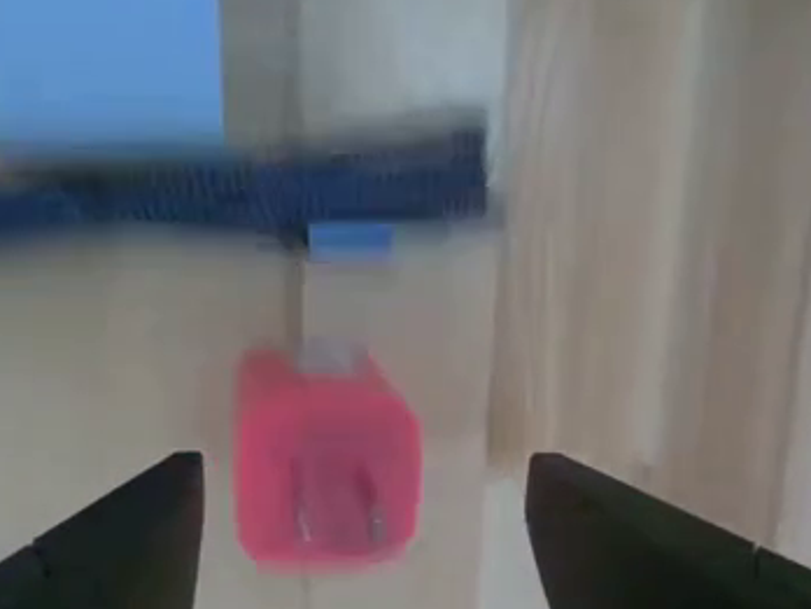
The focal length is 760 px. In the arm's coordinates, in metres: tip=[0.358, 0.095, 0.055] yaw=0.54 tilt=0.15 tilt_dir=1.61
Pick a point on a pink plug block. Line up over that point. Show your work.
Pink plug block: at (327, 425)
Spot straight below the gripper: (343, 419)
Error right in the picture ≈ -0.003 m
Error up in the picture ≈ -0.001 m
Picture right, in the arm's axes = (cos(yaw), sin(yaw)) = (cos(0.54), sin(0.54)) = (0.858, 0.514)
Picture up, in the arm's axes = (-sin(yaw), cos(yaw)) = (-0.514, 0.858)
Move = error right × picture right + error up × picture up = -0.003 × (0.858, 0.514) + (-0.001) × (-0.514, 0.858) = (-0.002, -0.002) m
Goal = tip + move = (0.358, 0.095) + (-0.002, -0.002) = (0.356, 0.093) m
Length of the move = √((-0.002)² + (-0.002)²) = 0.003 m
Lined up before moving (within 0.02 m)? 0.003 < 0.02, so yes
